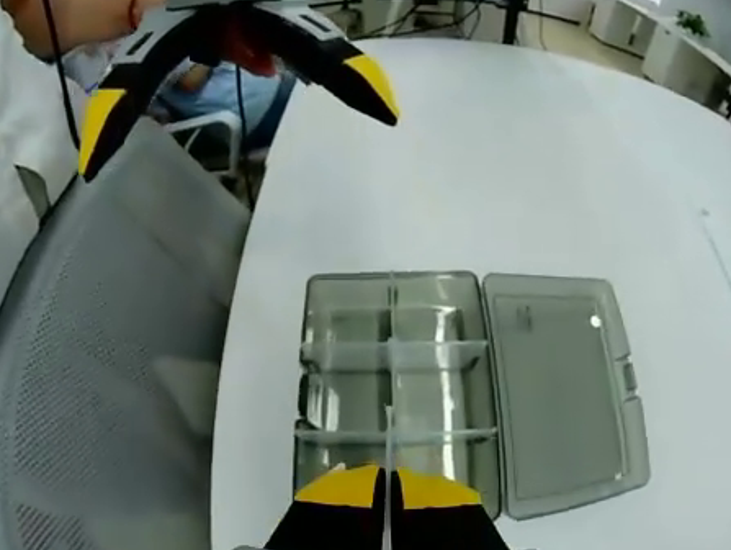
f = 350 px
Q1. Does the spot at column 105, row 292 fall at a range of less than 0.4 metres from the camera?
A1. yes

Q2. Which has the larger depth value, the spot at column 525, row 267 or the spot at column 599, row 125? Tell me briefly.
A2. I think the spot at column 599, row 125.

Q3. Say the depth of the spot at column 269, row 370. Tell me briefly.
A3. Close to 0.249 metres.

